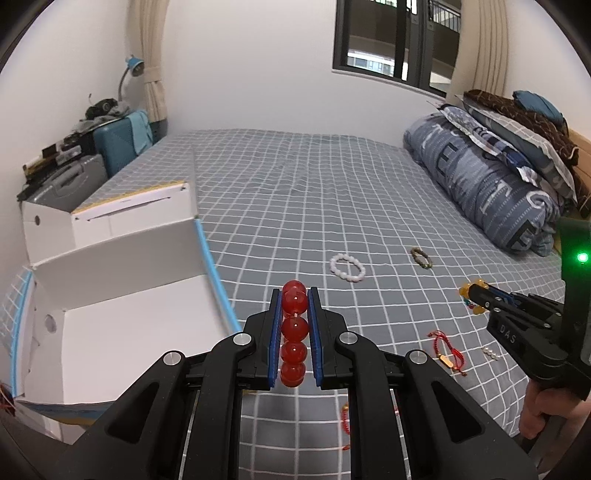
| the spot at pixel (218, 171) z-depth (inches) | 31.6 |
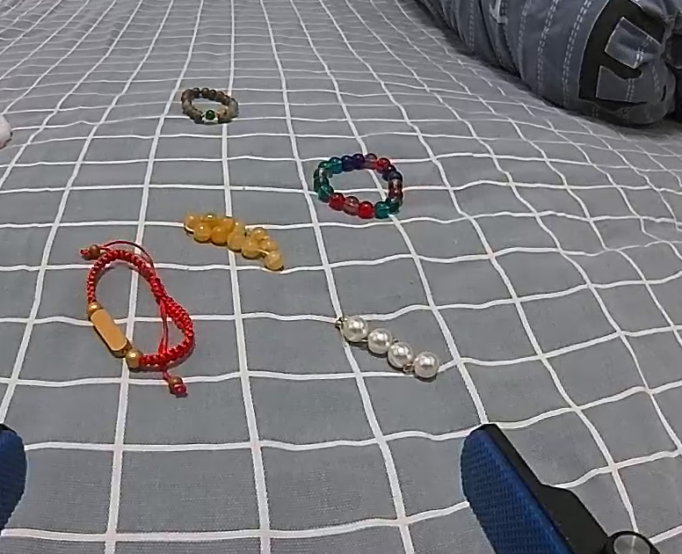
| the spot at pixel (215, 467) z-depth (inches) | 7.0 |
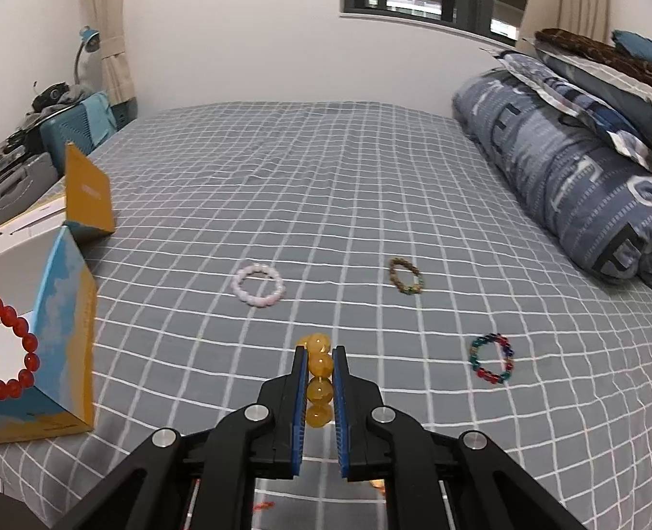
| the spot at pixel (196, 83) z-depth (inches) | 39.9 |
